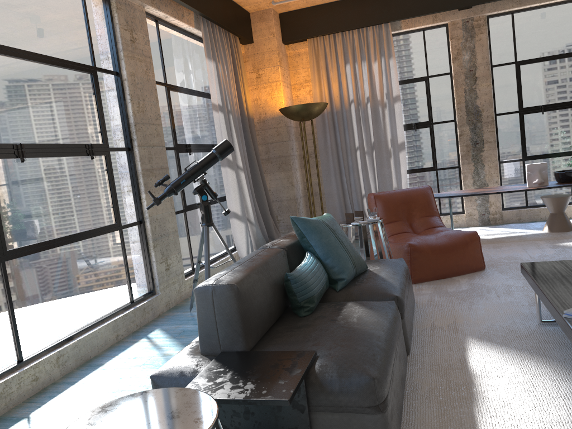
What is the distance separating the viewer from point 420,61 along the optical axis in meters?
6.66

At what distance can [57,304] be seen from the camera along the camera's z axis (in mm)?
3242

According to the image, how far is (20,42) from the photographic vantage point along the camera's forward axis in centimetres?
314

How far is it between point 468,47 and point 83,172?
5.09 m

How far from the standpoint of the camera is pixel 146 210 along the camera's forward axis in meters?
4.23

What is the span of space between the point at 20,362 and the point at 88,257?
0.88m

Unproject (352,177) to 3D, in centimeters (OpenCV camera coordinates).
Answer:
(92, -52, 689)

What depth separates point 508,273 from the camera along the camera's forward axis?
4.15 metres

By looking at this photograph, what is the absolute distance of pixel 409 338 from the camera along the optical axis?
2.84 meters

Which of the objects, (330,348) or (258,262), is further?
(258,262)

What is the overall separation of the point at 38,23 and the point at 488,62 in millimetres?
5271

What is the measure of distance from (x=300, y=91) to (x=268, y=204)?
71.2 inches

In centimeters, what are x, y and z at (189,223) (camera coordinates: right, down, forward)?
(-99, 9, 506)

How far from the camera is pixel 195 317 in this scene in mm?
4070

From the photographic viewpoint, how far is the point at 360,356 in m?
1.94

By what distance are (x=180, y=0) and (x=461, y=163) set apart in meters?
4.08

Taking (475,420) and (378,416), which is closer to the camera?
(378,416)

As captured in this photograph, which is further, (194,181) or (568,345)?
(194,181)

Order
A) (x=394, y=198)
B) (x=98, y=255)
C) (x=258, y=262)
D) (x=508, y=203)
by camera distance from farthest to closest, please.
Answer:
(x=508, y=203) > (x=394, y=198) > (x=98, y=255) > (x=258, y=262)

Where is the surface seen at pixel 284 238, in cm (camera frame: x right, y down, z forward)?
(-1, 15, 312)

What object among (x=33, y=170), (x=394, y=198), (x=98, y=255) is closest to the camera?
(x=33, y=170)

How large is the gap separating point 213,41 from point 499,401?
15.3ft

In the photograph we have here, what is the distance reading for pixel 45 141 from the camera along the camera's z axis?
3.27 meters
